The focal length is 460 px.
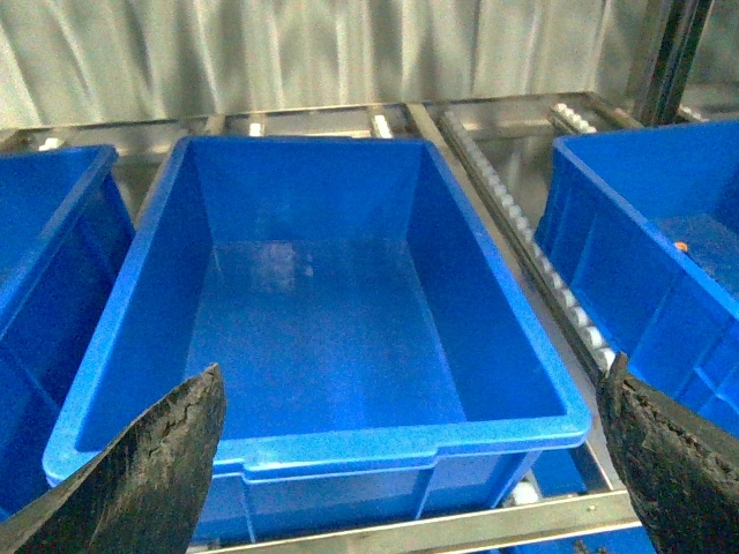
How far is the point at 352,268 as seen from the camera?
0.68m

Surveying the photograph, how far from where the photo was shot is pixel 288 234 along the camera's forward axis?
2.340ft

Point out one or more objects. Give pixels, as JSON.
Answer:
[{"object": "box", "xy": [300, 184]}]

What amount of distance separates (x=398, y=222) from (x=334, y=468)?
498mm

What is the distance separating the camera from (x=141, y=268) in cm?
39.6

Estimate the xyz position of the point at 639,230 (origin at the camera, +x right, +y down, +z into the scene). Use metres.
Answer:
(0.286, -0.056, 0.484)

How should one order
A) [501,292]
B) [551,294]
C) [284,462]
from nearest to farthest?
1. [284,462]
2. [501,292]
3. [551,294]

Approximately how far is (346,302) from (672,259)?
1.221ft

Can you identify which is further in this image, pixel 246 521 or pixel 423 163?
pixel 423 163

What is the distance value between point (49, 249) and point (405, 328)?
1.281 feet

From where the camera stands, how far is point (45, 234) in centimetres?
42.9

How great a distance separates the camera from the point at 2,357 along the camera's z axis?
1.155 ft

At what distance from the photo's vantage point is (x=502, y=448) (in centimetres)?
30.0

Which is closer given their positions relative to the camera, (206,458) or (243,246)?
(206,458)

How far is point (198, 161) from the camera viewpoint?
0.62 m

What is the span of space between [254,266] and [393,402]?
0.30 m

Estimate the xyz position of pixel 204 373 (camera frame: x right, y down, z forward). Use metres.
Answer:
(-0.034, 0.019, 0.094)

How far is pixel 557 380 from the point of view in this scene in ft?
1.10
